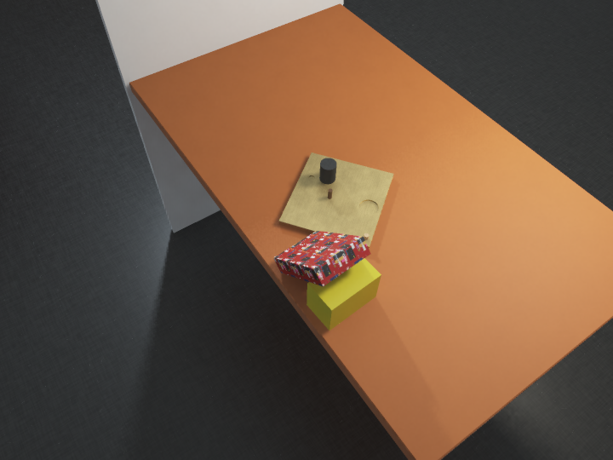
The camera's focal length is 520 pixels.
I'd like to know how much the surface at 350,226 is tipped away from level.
0°
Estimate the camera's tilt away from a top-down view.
36°
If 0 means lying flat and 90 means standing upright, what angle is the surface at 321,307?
90°
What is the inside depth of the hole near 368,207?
0.3 centimetres
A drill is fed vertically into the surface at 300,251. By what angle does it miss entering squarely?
43°
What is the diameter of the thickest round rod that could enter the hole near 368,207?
4.0 centimetres
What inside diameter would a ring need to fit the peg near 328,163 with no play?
3.4 centimetres
